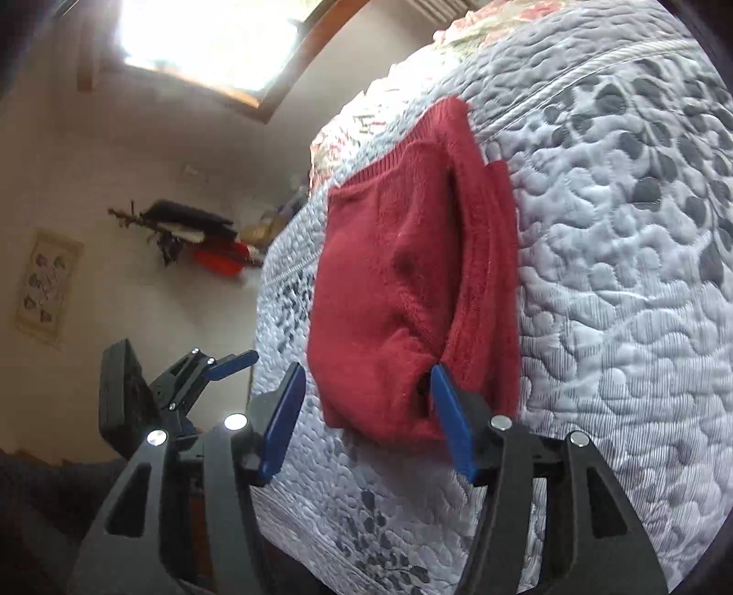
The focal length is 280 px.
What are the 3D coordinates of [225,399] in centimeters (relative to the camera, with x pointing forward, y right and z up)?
(185.8, -115.5, -77.1)

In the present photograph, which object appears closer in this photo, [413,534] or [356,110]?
[413,534]

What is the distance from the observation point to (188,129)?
1.394 m

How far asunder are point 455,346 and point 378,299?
3.11 inches

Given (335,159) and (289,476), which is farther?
(335,159)

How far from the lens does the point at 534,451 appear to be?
6.8 cm

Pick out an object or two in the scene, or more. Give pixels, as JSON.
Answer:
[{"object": "wall", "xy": [137, 182]}]

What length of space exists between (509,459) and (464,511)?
167 mm

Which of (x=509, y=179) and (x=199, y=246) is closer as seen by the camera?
(x=509, y=179)

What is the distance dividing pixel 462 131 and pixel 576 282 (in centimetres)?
14.5

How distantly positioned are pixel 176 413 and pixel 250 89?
186.5cm

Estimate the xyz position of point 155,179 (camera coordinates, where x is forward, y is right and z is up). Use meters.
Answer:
(1.524, -1.706, 0.936)

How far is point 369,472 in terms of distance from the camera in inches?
10.64

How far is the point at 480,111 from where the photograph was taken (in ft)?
0.659

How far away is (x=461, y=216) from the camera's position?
184 mm

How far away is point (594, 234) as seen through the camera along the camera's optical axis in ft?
0.416

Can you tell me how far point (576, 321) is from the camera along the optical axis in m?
0.136

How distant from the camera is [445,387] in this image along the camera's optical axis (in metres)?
0.106
